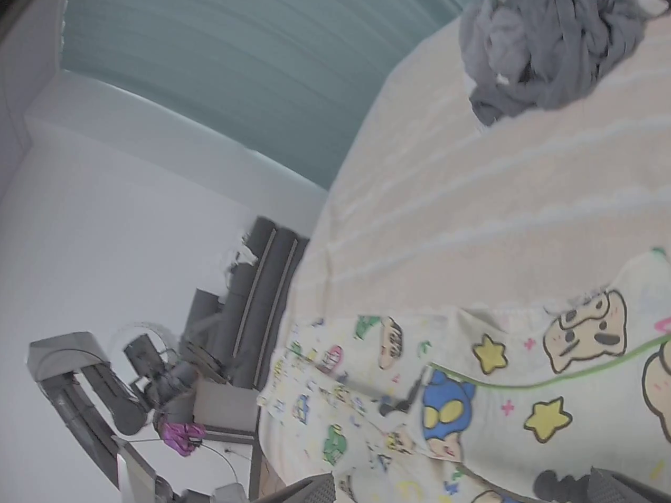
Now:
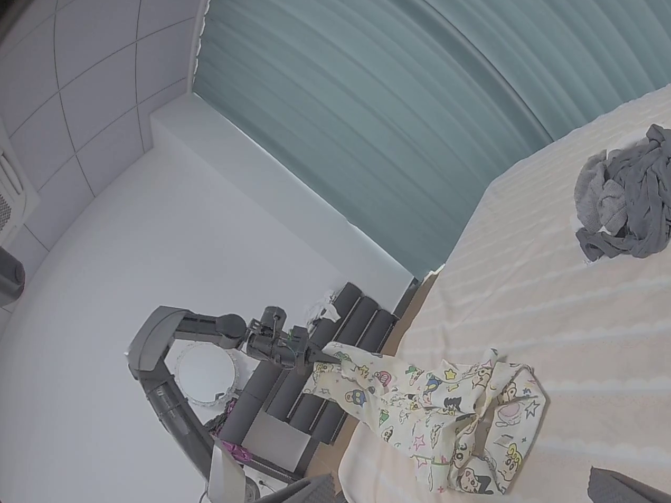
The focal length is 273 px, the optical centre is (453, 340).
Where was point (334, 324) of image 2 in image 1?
[252, 267]
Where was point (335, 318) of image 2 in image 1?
[252, 259]
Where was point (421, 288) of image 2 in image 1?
hidden
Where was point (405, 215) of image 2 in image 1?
[306, 126]
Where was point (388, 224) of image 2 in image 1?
[290, 141]
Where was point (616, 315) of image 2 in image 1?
[516, 195]
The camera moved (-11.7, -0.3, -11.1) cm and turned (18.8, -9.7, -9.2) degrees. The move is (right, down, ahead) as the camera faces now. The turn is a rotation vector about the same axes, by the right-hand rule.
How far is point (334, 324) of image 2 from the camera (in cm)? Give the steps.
Same point in image 1: (252, 267)
Lens distortion: too large to triangulate
Depth by eye ≈ 203.6 cm
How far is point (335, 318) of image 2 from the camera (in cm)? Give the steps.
Same point in image 1: (252, 259)
Lens distortion: too large to triangulate
Depth by eye ≈ 203.0 cm
